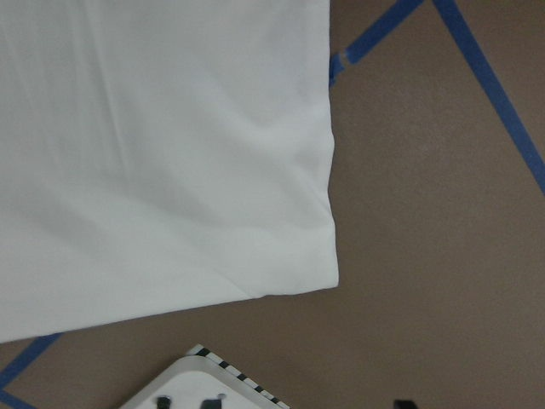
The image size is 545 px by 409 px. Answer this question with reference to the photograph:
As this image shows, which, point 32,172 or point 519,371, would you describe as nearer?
point 32,172

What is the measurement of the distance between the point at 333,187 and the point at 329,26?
9.4 centimetres

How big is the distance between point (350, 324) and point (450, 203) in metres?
0.112

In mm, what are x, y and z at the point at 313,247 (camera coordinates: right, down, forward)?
(27, 30, 264)

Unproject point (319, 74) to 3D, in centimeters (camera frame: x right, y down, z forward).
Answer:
(2.6, -7.2, 22.2)

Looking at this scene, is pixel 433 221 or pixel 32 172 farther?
pixel 433 221

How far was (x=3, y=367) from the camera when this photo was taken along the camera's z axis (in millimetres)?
266

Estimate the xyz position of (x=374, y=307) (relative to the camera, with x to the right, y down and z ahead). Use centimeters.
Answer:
(7.4, 7.7, 29.0)

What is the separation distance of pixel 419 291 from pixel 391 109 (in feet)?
0.453

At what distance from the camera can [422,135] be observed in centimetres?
24.6

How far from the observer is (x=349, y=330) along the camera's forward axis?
0.294 metres

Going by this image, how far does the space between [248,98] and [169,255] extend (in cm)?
10.9

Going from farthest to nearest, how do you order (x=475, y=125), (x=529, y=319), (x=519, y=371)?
1. (x=519, y=371)
2. (x=529, y=319)
3. (x=475, y=125)

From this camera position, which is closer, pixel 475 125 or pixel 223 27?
pixel 223 27

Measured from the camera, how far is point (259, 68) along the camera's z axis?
0.216 m

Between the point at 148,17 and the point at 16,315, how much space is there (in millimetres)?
199

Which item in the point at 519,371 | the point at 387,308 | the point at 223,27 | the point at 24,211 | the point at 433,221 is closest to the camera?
the point at 223,27

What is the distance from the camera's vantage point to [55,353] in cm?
26.6

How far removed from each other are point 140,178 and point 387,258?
0.566ft

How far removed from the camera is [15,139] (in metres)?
0.211

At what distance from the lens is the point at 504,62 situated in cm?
23.4

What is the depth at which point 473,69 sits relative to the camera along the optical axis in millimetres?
234

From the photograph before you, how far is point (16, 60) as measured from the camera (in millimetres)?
197
